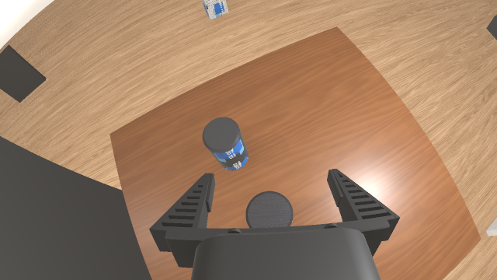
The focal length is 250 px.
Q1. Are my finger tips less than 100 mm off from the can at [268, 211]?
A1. No.

